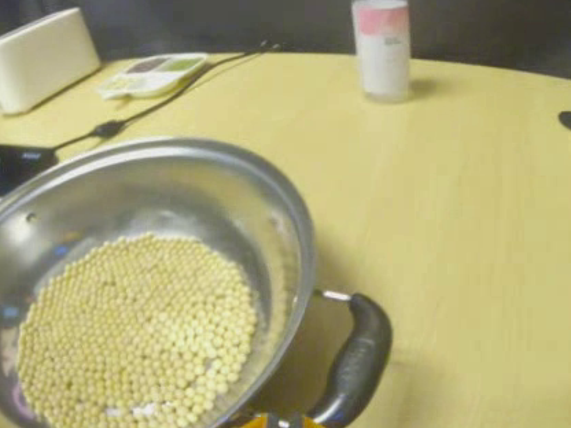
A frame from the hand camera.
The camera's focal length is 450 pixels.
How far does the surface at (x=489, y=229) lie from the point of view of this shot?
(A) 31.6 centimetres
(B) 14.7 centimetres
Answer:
(A) 31.6 centimetres
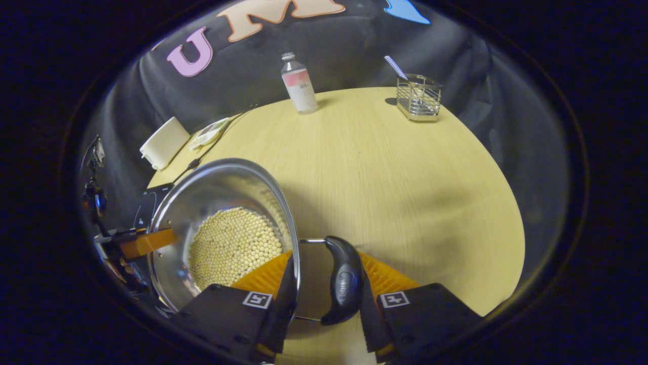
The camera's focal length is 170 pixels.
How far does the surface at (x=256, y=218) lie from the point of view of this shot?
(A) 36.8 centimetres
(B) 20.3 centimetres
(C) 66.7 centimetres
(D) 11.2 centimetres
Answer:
(B) 20.3 centimetres
